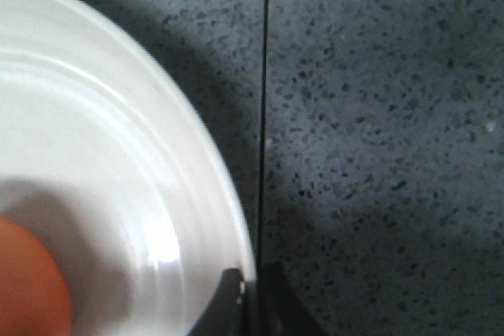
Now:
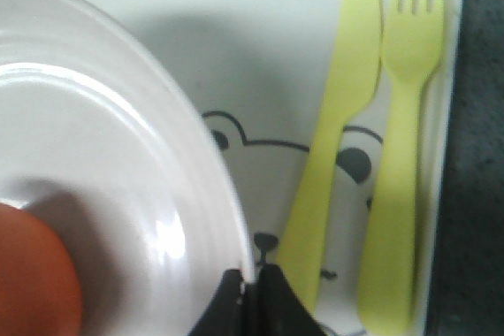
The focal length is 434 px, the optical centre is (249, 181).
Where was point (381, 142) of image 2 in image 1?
out of view
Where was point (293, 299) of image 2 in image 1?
on the gripper
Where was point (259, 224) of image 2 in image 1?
out of view
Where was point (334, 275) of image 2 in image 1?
out of view
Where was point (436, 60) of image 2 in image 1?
out of view
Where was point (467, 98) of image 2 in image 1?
out of view
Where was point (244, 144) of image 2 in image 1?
out of view
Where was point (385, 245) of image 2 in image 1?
out of view
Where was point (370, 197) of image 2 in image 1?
out of view
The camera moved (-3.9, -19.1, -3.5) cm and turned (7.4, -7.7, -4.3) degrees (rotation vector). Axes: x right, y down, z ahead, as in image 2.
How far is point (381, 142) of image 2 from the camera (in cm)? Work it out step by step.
In image 1: out of view, so can't triangulate
Depth: about 19.2 cm
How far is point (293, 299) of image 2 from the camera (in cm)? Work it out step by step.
In image 1: it moves with the camera, so can't triangulate
Depth: about 9.4 cm
